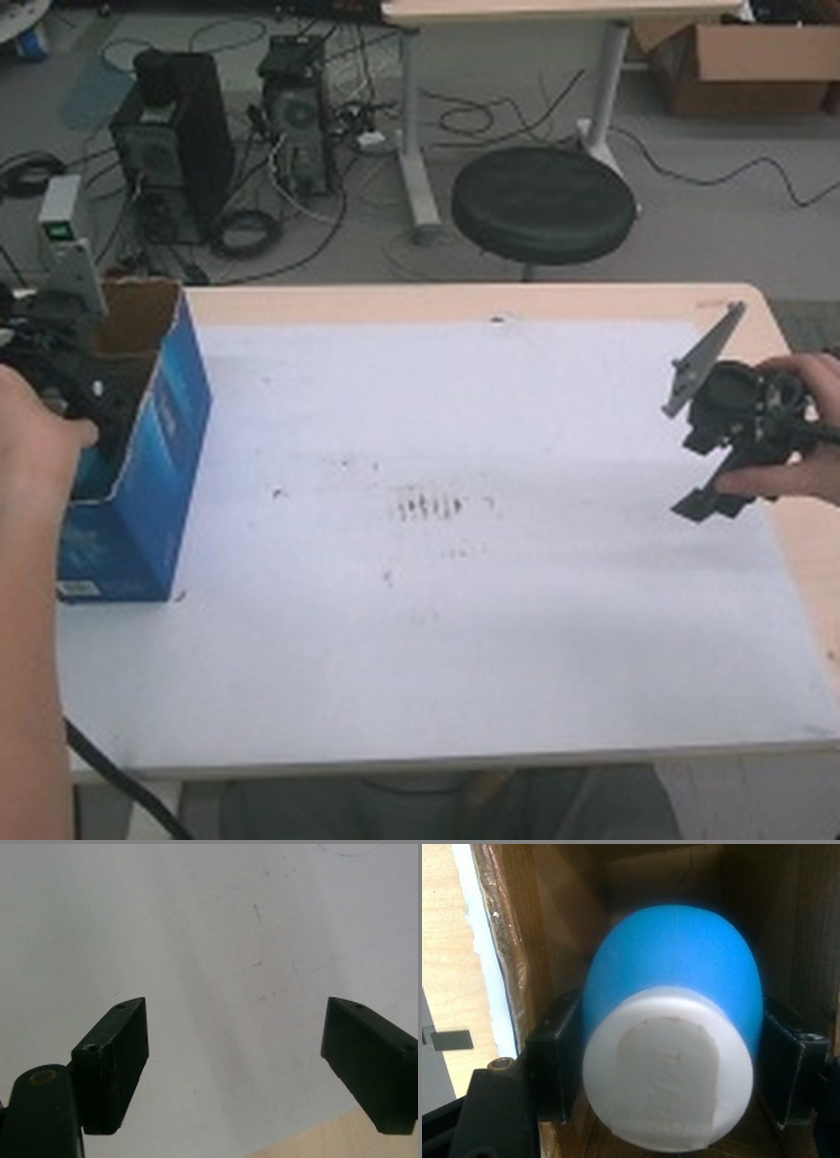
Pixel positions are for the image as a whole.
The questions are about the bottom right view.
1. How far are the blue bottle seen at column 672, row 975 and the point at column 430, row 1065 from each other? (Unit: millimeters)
A straight line from the blue bottle seen at column 672, row 975 to the point at column 430, row 1065 would be 1270 millimeters long.
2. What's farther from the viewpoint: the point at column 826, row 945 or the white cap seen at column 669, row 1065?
Measured from the camera, the farther of the point at column 826, row 945 and the white cap seen at column 669, row 1065 is the point at column 826, row 945.
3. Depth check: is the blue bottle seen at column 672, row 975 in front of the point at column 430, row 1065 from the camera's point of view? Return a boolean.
true
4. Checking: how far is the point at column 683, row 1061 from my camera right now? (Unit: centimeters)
Seen from the camera, the point at column 683, row 1061 lies at a depth of 6.6 centimeters.
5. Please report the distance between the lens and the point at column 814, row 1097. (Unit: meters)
The point at column 814, row 1097 lies at roughly 0.073 meters from the camera.
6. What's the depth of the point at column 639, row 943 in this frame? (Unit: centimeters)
The range from the camera to the point at column 639, row 943 is 8.1 centimeters.
